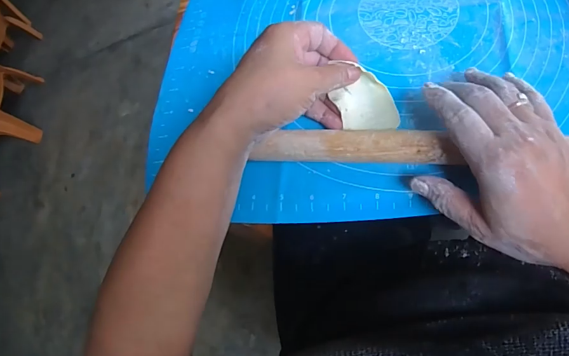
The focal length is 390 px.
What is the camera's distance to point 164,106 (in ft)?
1.28

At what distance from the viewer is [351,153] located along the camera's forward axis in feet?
0.92

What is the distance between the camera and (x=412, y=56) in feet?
1.02

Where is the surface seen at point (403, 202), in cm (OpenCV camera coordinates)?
(8.9, 1.8, 28.4)

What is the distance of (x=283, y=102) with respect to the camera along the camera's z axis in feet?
0.82

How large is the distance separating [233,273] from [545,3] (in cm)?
95.8

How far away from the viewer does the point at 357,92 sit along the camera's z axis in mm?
306

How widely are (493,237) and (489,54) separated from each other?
169 mm

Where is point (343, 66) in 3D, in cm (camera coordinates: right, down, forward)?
(4.3, -8.5, 28.9)

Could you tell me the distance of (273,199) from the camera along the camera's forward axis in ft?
1.03

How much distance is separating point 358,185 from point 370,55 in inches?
4.72

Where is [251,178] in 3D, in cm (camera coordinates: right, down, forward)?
(-2.7, 0.0, 32.6)

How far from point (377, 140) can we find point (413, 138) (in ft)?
0.09

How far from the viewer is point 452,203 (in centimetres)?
23.5

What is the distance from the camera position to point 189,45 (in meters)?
0.40

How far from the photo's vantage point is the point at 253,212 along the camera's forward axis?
1.033ft
